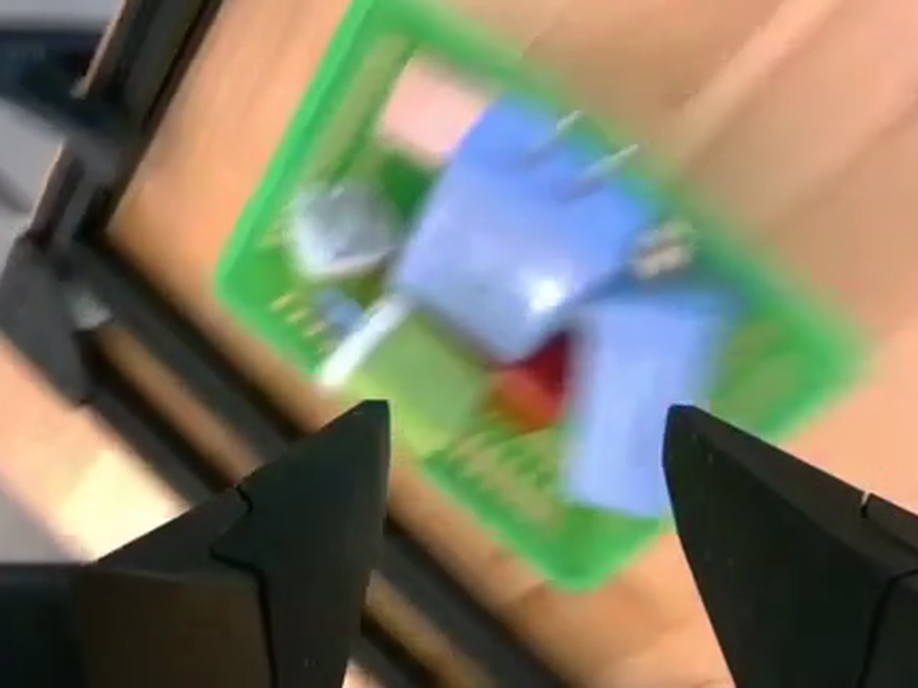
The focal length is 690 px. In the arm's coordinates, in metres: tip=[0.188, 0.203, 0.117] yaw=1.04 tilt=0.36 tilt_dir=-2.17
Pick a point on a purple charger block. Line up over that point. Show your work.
Purple charger block: pixel (651, 334)
Where the gripper would land: (589, 324)
Error right in the picture ~ 0.014 m
Error up in the picture ~ 0.000 m
Picture right, in the arm's axes = (cos(yaw), sin(yaw)) = (cos(1.04), sin(1.04)) = (0.506, 0.862)
Picture up, in the arm's axes = (-sin(yaw), cos(yaw)) = (-0.862, 0.506)
Move = error right * picture right + error up * picture up = 0.014 * (0.506, 0.862) + 0.000 * (-0.862, 0.506) = (0.007, 0.012) m
New position = tip + move = (0.188, 0.203) + (0.007, 0.012) = (0.195, 0.215) m
Distance to move = sqrt(0.007**2 + 0.012**2) = 0.014 m
Lined up before the move (within 0.02 m)? 0.014 < 0.02, so yes
